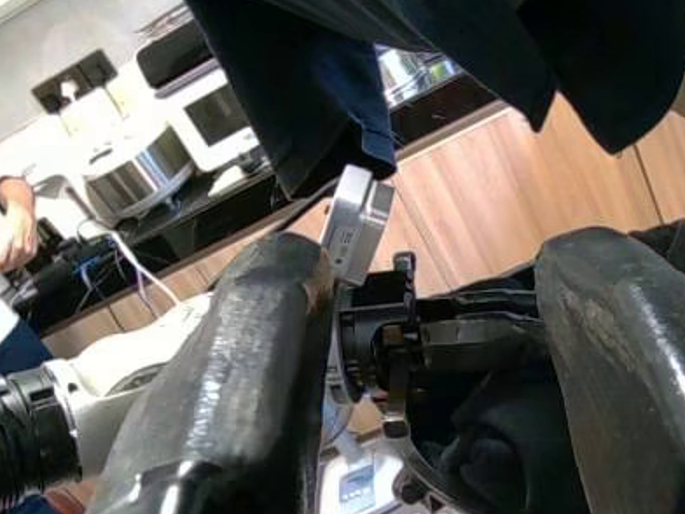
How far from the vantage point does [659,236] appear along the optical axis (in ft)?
1.180

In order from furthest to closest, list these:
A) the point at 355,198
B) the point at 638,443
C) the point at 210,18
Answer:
the point at 210,18 > the point at 355,198 > the point at 638,443

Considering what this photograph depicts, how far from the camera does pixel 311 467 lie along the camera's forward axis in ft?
0.238

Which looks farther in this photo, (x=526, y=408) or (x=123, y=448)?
(x=526, y=408)

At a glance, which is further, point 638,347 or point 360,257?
point 360,257

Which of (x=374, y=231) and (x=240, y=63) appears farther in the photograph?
(x=240, y=63)

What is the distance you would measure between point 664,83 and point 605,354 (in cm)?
29.9

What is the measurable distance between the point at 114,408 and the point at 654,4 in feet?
1.011

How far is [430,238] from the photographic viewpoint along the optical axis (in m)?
1.259

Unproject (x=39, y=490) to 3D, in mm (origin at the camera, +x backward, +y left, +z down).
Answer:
(-307, 128, 99)

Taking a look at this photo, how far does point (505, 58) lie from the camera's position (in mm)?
300

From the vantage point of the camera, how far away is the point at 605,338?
7.0cm

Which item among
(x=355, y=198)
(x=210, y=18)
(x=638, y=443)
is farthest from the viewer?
(x=210, y=18)

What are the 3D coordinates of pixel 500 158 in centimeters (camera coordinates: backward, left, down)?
(-115.5, -26.3, -16.3)

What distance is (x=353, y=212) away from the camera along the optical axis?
28.9cm

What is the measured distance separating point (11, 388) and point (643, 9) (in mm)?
333

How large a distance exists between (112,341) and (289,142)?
0.286 meters

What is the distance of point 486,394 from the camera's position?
337mm

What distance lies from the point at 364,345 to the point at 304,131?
31.8 centimetres

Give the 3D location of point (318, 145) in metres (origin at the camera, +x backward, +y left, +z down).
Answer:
(-0.589, 0.018, -0.091)

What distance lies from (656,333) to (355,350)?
245 millimetres

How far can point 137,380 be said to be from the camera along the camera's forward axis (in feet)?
1.059

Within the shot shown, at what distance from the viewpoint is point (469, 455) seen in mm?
341
